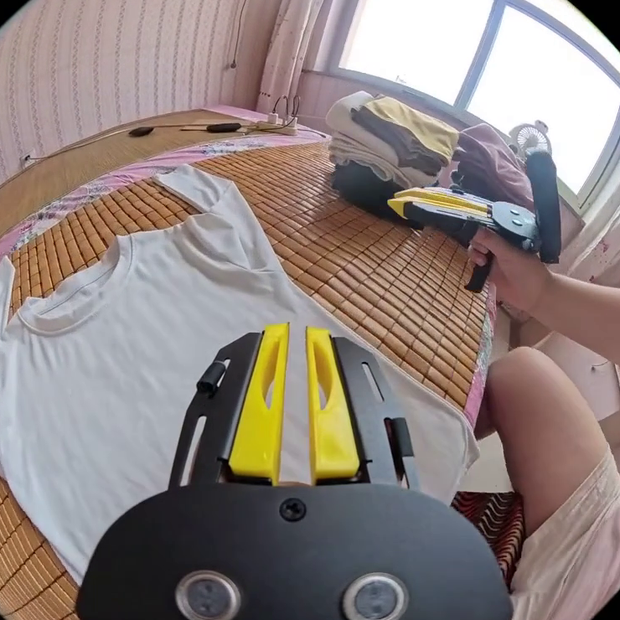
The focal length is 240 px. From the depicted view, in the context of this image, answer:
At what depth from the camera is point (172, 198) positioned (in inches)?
17.27

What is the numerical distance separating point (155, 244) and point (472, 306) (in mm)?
605

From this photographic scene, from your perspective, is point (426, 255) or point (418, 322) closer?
point (418, 322)

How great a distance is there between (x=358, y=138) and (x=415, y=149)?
14.3cm

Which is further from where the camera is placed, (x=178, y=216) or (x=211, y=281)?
(x=178, y=216)

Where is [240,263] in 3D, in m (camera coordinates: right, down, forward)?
(-0.104, -0.071, 0.341)

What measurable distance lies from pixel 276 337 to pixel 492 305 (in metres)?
0.554

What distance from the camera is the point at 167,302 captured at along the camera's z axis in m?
0.274

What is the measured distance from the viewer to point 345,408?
0.077m

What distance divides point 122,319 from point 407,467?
0.326m

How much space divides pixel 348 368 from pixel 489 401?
429 millimetres

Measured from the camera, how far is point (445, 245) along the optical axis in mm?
554

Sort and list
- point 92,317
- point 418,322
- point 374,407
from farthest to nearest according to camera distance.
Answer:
point 418,322
point 92,317
point 374,407

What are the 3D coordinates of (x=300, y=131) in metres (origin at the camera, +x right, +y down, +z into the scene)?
(-0.043, -0.936, 1.044)

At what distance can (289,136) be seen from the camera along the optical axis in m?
0.943

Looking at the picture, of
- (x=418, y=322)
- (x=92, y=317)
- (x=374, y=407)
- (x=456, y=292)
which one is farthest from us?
(x=456, y=292)

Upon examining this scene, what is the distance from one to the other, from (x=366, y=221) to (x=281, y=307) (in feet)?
1.102

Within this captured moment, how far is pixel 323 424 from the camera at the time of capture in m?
0.071

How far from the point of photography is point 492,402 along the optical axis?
33.7 centimetres

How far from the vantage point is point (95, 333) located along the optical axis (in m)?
0.219

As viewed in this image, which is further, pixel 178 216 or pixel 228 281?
pixel 178 216

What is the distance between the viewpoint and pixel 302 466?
0.195 m

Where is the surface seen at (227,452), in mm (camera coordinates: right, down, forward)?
(-25, 42, 60)
